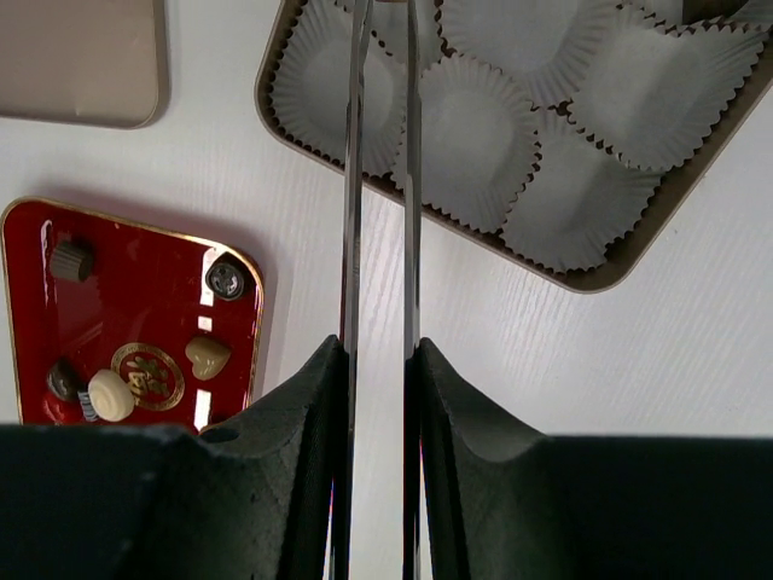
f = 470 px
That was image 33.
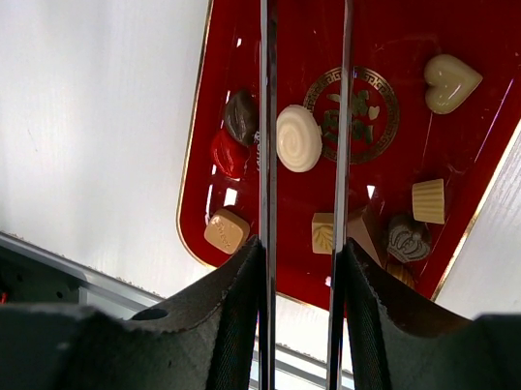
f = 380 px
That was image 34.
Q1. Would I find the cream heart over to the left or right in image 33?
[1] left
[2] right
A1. [1]

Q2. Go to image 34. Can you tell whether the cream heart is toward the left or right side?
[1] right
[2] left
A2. [1]

